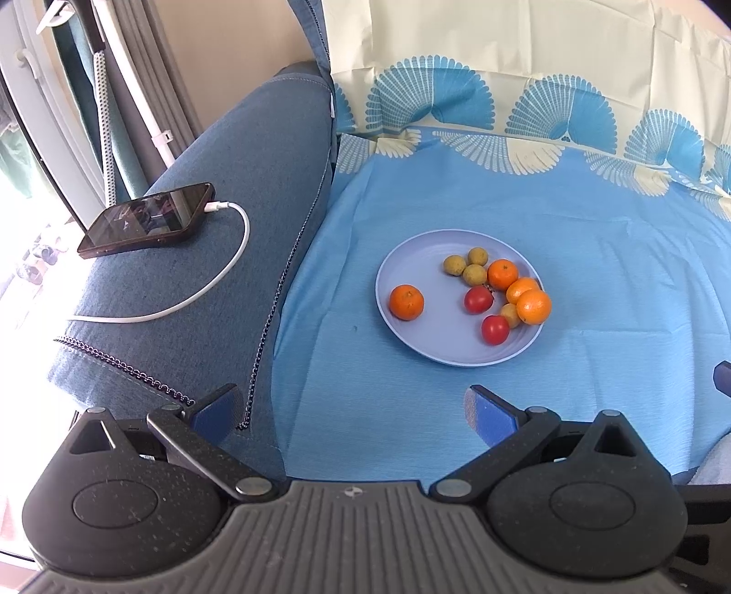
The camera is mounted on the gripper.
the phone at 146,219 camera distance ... 0.268 m
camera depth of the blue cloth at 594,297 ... 0.352 m
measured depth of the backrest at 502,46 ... 0.448 m
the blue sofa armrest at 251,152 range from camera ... 0.374 m
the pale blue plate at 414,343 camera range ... 0.345 m
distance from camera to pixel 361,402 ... 0.317 m
